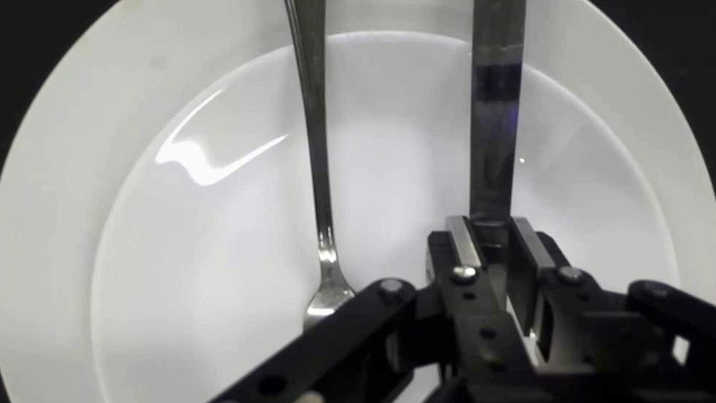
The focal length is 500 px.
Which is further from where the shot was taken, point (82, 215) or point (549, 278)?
point (82, 215)

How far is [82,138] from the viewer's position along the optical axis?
16.7cm

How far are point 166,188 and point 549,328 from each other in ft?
0.422

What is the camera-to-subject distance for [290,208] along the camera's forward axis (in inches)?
6.99

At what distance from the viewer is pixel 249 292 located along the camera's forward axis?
183 mm

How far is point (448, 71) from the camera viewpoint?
163 millimetres

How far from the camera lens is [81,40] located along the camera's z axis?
15.8cm

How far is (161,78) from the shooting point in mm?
164

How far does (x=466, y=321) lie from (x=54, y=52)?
0.555 ft

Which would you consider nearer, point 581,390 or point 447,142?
point 581,390

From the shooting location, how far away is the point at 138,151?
17.0cm

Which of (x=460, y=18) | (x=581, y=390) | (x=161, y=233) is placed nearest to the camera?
(x=581, y=390)

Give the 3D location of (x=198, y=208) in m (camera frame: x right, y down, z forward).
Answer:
(-0.055, 0.002, 0.178)

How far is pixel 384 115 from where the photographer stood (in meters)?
0.170

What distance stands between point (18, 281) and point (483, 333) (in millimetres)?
156

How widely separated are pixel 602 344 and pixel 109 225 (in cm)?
15.4

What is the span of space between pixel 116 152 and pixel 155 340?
6.7cm

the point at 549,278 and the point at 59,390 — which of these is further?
the point at 59,390

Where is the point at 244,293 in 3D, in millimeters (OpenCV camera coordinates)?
(-40, 33, 183)

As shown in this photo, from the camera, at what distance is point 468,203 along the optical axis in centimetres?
17.3

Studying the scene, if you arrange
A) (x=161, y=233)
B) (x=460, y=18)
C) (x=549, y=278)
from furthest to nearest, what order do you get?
(x=161, y=233) > (x=460, y=18) > (x=549, y=278)

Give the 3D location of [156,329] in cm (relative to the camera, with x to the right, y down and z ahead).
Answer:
(-7.0, 4.5, 18.3)

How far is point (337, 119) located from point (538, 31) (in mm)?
71
